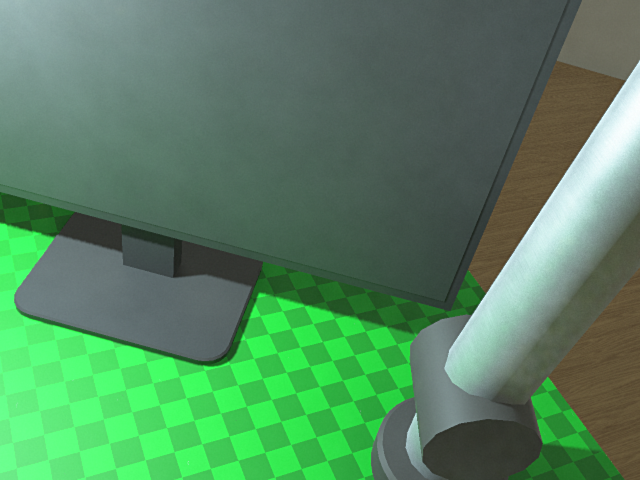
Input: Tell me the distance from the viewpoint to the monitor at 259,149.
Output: It's about 61.2cm away.
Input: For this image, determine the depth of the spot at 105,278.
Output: The depth is 74.1cm.
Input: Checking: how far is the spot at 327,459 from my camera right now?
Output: Depth: 64.2cm.
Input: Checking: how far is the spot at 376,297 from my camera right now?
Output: Maybe 79.6cm.
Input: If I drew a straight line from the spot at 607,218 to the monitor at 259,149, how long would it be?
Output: Looks like 30.2cm.
